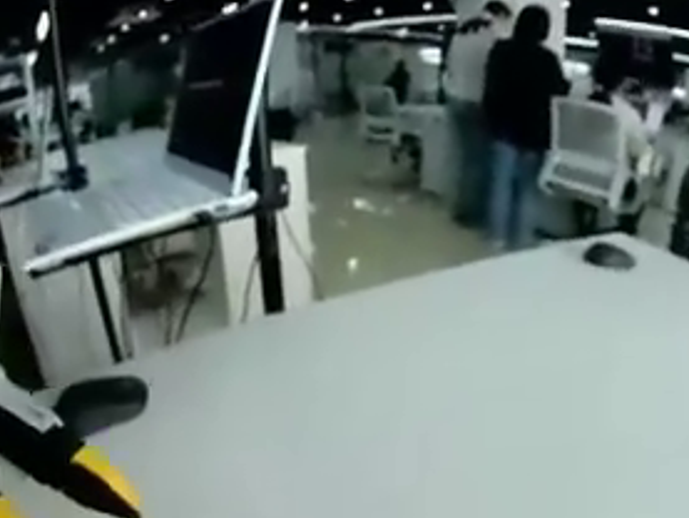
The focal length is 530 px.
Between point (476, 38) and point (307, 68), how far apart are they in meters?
2.197

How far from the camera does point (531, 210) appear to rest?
3.234 metres

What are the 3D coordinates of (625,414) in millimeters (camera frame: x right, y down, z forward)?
(283, 135, 454)

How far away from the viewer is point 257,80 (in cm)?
54.7

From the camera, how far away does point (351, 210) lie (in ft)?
13.225

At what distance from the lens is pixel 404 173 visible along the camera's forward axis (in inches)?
185.44

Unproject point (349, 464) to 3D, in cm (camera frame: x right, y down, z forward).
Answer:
(0.5, 16.0, 38.9)

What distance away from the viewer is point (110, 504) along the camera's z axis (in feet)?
0.687

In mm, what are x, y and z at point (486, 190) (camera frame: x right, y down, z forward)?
(952, -496, 3487)

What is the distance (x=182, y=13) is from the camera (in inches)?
176.62

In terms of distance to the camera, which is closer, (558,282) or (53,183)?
(558,282)

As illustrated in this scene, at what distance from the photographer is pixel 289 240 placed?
84.85 inches

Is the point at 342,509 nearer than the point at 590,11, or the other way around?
the point at 342,509

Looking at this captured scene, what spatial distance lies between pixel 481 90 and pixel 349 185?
1547 mm

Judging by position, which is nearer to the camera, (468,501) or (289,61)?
(468,501)

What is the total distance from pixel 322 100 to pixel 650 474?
5.222 meters

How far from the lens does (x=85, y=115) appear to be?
14.007 ft

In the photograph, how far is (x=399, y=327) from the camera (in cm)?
61.1

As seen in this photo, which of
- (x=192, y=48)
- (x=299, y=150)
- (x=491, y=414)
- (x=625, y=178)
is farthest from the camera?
(x=625, y=178)

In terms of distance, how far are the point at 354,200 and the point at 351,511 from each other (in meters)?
3.939

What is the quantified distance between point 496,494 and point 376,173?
14.975ft

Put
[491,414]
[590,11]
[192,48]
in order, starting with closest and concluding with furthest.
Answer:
[491,414]
[192,48]
[590,11]

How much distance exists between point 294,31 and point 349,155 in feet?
4.678
